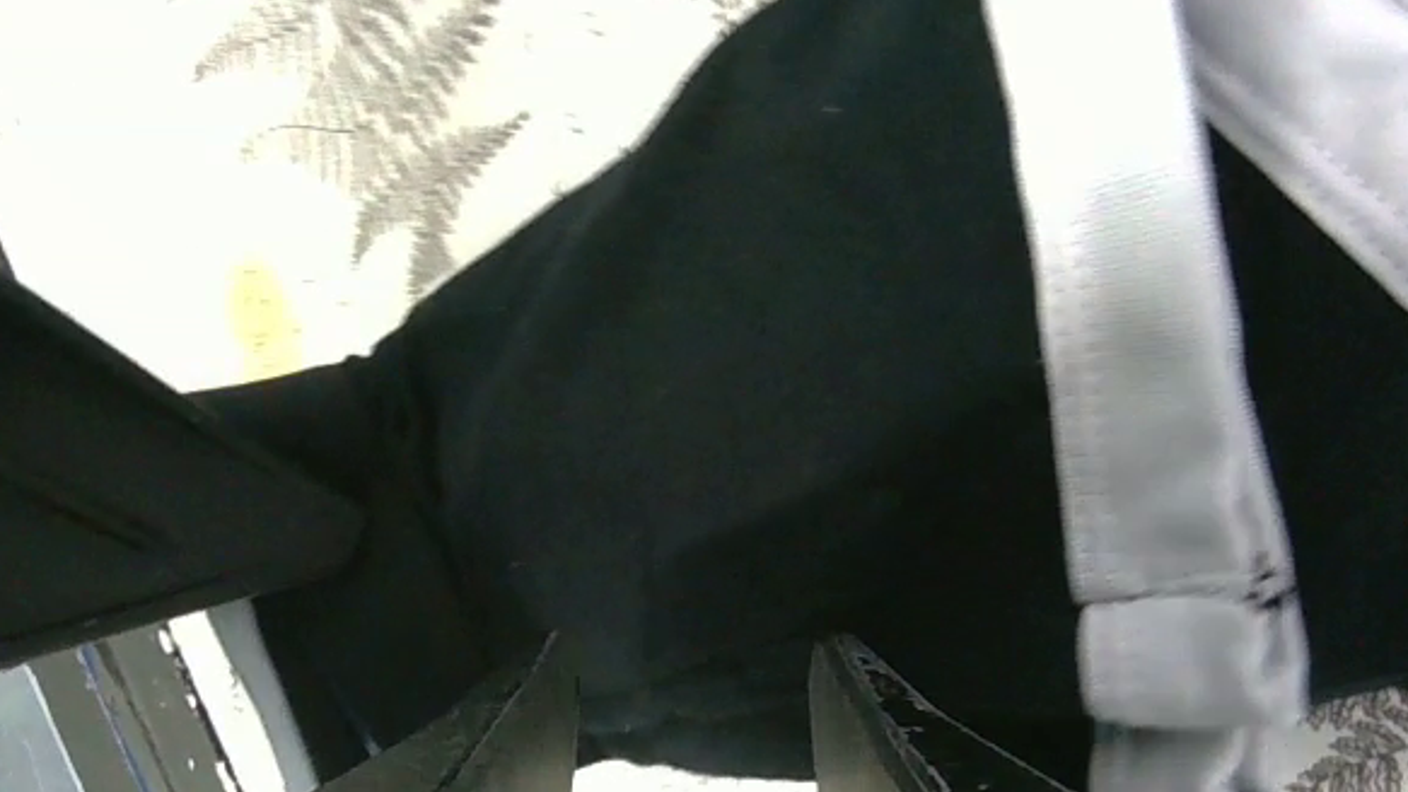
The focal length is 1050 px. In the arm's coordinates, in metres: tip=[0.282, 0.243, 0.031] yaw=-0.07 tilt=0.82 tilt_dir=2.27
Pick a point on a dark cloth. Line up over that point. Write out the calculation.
Dark cloth: pixel (713, 392)
Going straight down, the gripper lands at: (720, 636)
Gap right in the image ≈ -0.004 m
Gap up in the image ≈ 0.036 m
Image right, in the arm's axes = (cos(yaw), sin(yaw)) = (cos(-0.07), sin(-0.07)) = (0.998, -0.070)
Image up, in the arm's axes = (-sin(yaw), cos(yaw)) = (0.070, 0.998)
Move = gap right × image right + gap up × image up = -0.004 × (0.998, -0.070) + 0.036 × (0.070, 0.998) = (-0.001, 0.036) m
Goal = tip + move = (0.282, 0.243) + (-0.001, 0.036) = (0.281, 0.279) m
Distance to move = √((-0.001)² + 0.036²) = 0.036 m
Lined up already (within 0.02 m)? 0.036 ≥ 0.02, so no
